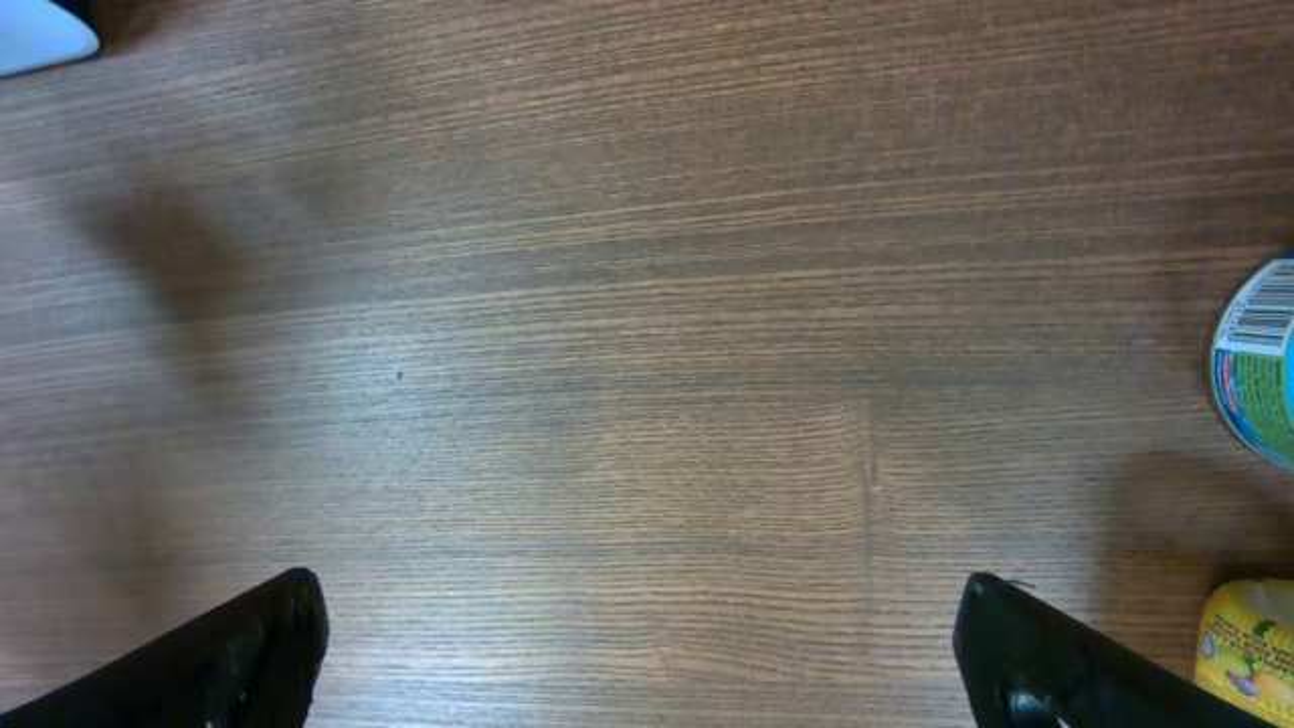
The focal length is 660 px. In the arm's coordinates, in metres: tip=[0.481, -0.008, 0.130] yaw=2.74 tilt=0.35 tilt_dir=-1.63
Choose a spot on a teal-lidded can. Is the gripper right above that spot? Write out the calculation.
Teal-lidded can: pixel (1250, 371)
Going straight down, the gripper lands at: (690, 423)
Error right in the image ≈ 0.161 m
Error up in the image ≈ 0.024 m
Image right, in the arm's axes = (cos(yaw), sin(yaw)) = (cos(2.74), sin(2.74)) = (-0.920, 0.391)
Image up, in the arm's axes = (-sin(yaw), cos(yaw)) = (-0.391, -0.920)
Move = error right × image right + error up × image up = 0.161 × (-0.920, 0.391) + 0.024 × (-0.391, -0.920) = (-0.158, 0.041) m
Goal = tip + move = (0.481, -0.008) + (-0.158, 0.041) = (0.323, 0.033) m
Distance to move = √((-0.158)² + 0.041²) = 0.163 m
Lined up (within 0.02 m)? 0.163 ≥ 0.02, so no
